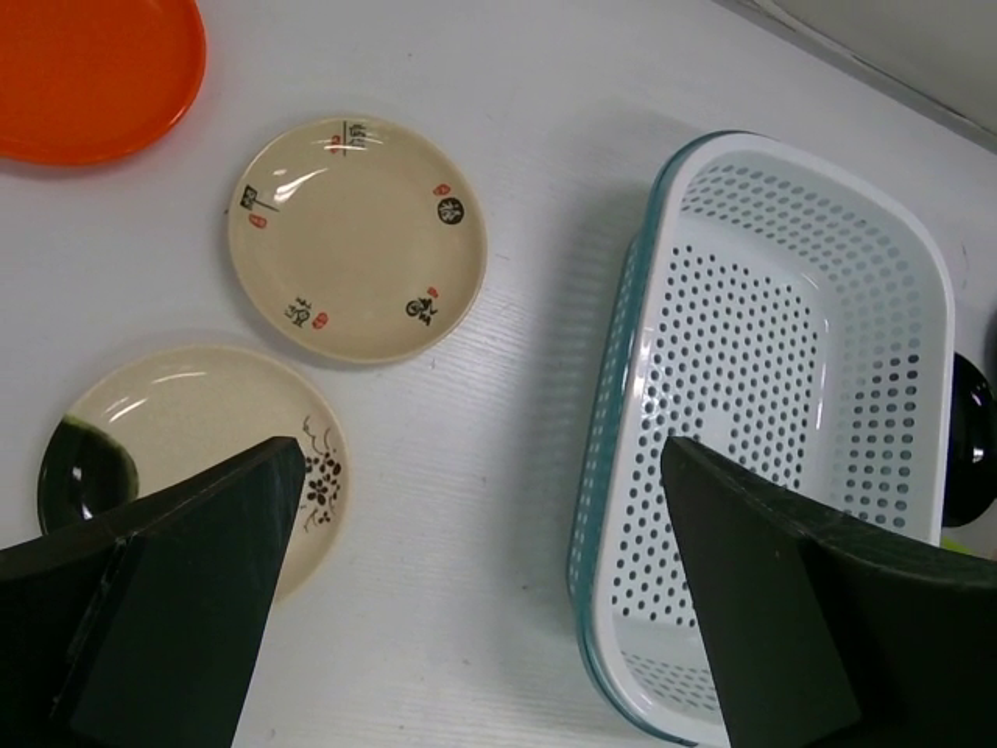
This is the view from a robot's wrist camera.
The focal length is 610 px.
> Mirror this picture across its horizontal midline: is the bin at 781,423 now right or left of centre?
Right
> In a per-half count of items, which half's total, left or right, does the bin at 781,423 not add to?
Left
